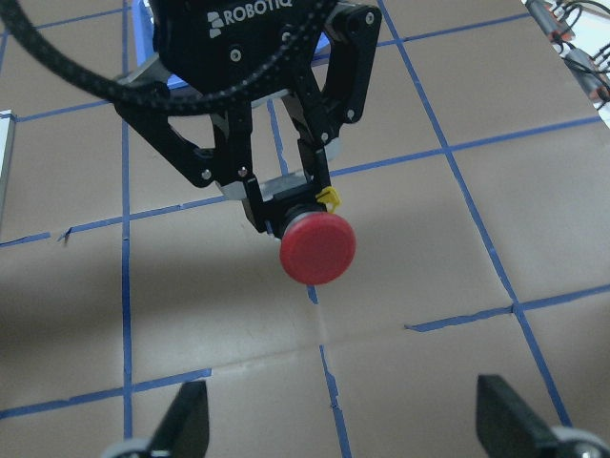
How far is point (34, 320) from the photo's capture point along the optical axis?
22.85 inches

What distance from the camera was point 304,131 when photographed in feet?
0.96

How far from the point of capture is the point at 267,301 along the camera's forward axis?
566mm

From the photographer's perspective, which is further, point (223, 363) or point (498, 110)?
point (498, 110)

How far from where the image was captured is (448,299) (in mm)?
548

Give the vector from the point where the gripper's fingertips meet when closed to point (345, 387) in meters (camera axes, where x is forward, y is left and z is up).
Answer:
(0.350, -0.032, -0.125)

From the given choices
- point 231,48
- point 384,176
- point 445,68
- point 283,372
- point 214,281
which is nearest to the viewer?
point 231,48

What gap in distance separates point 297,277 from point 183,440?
17.5 cm

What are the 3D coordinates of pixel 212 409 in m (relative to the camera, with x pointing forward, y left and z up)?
(0.511, 0.109, -0.208)

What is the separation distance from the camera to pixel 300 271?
0.29 metres

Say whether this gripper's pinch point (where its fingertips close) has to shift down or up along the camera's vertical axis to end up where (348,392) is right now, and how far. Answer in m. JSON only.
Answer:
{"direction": "down", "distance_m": 0.129}

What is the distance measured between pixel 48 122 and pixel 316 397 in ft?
2.06

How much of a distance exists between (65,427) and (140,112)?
45.5 centimetres

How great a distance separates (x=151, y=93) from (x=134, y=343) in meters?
0.41

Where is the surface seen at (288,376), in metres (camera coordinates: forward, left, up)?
(0.521, 0.022, -0.173)

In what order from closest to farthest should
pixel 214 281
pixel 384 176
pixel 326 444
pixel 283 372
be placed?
1. pixel 326 444
2. pixel 283 372
3. pixel 214 281
4. pixel 384 176

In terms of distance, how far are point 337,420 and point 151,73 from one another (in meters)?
0.41

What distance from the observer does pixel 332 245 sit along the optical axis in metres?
0.28

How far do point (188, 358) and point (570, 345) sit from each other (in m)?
0.45

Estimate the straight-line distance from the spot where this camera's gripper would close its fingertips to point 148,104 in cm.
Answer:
16.3

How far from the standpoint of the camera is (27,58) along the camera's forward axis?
823 mm

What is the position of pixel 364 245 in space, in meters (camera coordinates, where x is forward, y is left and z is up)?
(0.590, -0.077, -0.022)

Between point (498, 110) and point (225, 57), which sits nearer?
point (225, 57)

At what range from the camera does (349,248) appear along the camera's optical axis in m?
0.29

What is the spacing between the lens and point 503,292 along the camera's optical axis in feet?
1.79

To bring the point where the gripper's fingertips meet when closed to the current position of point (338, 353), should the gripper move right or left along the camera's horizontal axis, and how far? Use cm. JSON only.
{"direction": "right", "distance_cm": 2.6}

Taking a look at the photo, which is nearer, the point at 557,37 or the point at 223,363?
the point at 223,363
